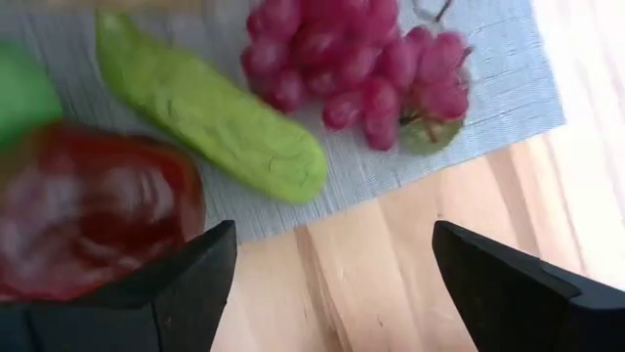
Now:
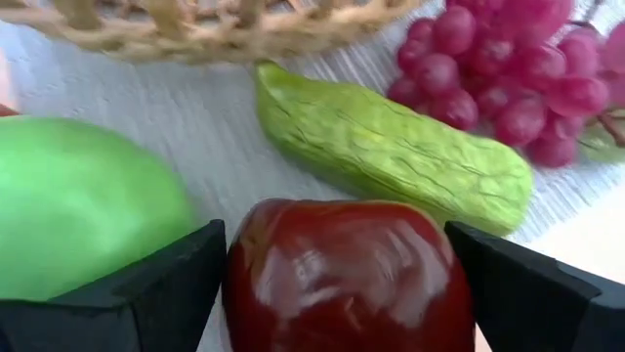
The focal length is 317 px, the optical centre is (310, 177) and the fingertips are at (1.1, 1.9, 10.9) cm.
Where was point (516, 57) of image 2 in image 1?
[339, 51]
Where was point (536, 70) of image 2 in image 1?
[348, 69]
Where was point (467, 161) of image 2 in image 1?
[267, 142]
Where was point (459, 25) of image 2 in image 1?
[282, 16]
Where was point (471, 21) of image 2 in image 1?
[293, 12]
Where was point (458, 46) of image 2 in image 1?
[282, 34]
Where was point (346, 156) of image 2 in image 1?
[165, 120]
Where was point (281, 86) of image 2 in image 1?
[119, 42]
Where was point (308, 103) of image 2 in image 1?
[140, 63]
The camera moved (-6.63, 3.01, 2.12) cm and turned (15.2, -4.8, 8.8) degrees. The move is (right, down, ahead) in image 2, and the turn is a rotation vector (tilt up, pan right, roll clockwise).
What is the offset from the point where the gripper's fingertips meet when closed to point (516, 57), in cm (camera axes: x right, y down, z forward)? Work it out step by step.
Match in image 1: (339, 51)
Lens distortion: small
With the camera's turn undone = (339, 51) rotated by (-15.2, 4.8, -8.8) degrees = (351, 135)
Parallax in x = 351 − 516 = -165 px
Pixels from centre = 351 − 310 = 41 px
Depth = (focal length × move right − pixels from centre × move ahead) ÷ parallax = (317 × (-6.63) − 41 × 2.12) ÷ (-165) = (-2101.71 − 86.92) ÷ (-165) = -2188.63 ÷ (-165) = 13.3 cm
Right of the camera = (x − centre x) × depth ÷ focal length = (516 − 310) × 13.3 ÷ 317 = 8.6 cm
Down from the camera = (y − centre y) × depth ÷ focal length = (57 − 177) × 13.3 ÷ 317 = -5.0 cm
From the fingertips = (right, down, depth) − fingertips = (8.6, -5.0, 13.3) − (1.1, 1.9, 10.9) = (7.5, -6.9, 2.4) cm
If I closed now, would that point be between the fingertips? no
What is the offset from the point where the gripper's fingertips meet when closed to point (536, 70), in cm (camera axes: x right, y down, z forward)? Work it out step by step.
Match in image 1: (348, 69)
Lens distortion: small
With the camera's turn undone = (348, 69) rotated by (-15.2, 4.8, -8.8) degrees = (362, 150)
Parallax in x = 362 − 536 = -174 px
Pixels from centre = 362 − 310 = 52 px
Depth = (focal length × move right − pixels from centre × move ahead) ÷ parallax = (317 × (-6.63) − 52 × 2.12) ÷ (-174) = (-2101.71 − 110.24) ÷ (-174) = -2211.95 ÷ (-174) = 12.7 cm
Right of the camera = (x − centre x) × depth ÷ focal length = (536 − 310) × 12.7 ÷ 317 = 9.1 cm
Down from the camera = (y − centre y) × depth ÷ focal length = (70 − 177) × 12.7 ÷ 317 = -4.3 cm
From the fingertips = (right, down, depth) − fingertips = (9.1, -4.3, 12.7) − (1.1, 1.9, 10.9) = (8.0, -6.2, 1.8) cm
If I closed now, would that point be between the fingertips? no
